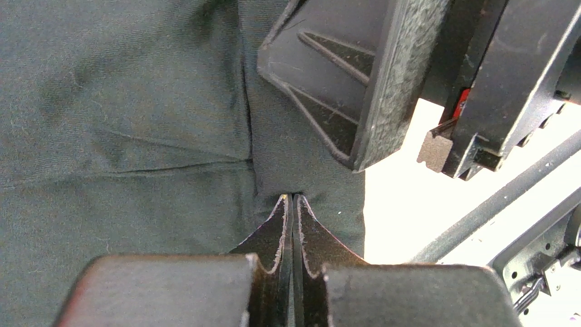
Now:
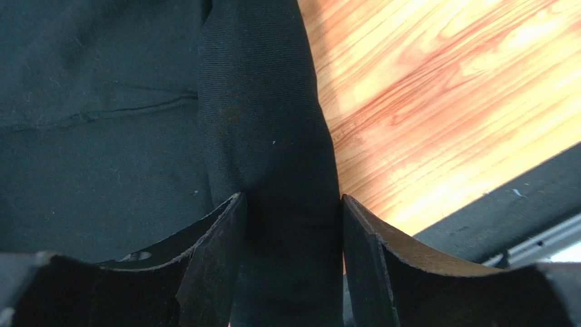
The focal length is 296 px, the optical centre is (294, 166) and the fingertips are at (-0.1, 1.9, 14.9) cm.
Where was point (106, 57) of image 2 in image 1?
[111, 103]
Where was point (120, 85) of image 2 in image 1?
[133, 141]
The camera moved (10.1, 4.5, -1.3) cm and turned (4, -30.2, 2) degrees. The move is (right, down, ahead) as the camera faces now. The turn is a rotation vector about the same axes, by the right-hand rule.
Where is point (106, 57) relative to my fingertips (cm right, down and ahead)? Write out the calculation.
Match in image 1: (111, 103)
Lens distortion: small
Without the rotation = (111, 103) rotated by (-4, 30.2, -2) degrees = (286, 135)
Parallax in x = 286 − 106 = 180 px
Pixels from centre = 286 − 294 = -8 px
Depth = (focal length × move right − pixels from centre × move ahead) ÷ parallax = (296 × 10.1 − (-8) × (-1.3)) ÷ 180 = (2989.6 − 10.4) ÷ 180 = 2979.2 ÷ 180 = 16.6 cm
Right of the camera ≈ -10.7 cm
Down from the camera ≈ -6.2 cm
From the fingertips = (right, down, depth) − fingertips = (-10.7, -6.2, 16.6) − (-0.1, 1.9, 14.9) = (-10.6, -8.1, 1.7) cm
Would the fingertips close on that exact spot? no
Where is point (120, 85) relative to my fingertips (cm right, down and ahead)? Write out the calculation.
Match in image 1: (133, 141)
Lens distortion: small
Without the rotation = (133, 141) rotated by (-4, 30.2, -2) degrees = (302, 166)
Parallax in x = 302 − 120 = 182 px
Pixels from centre = 302 − 294 = 8 px
Depth = (focal length × move right − pixels from centre × move ahead) ÷ parallax = (296 × 10.1 − 8 × (-1.3)) ÷ 182 = (2989.6 − (-10.4)) ÷ 182 = 3000 ÷ 182 = 16.5 cm
Right of the camera = (x − centre x) × depth ÷ focal length = (120 − 294) × 16.5 ÷ 296 = -9.7 cm
Down from the camera = (y − centre y) × depth ÷ focal length = (85 − 166) × 16.5 ÷ 296 = -4.5 cm
From the fingertips = (right, down, depth) − fingertips = (-9.7, -4.5, 16.5) − (-0.1, 1.9, 14.9) = (-9.6, -6.4, 1.6) cm
Would the fingertips close on that exact spot? no
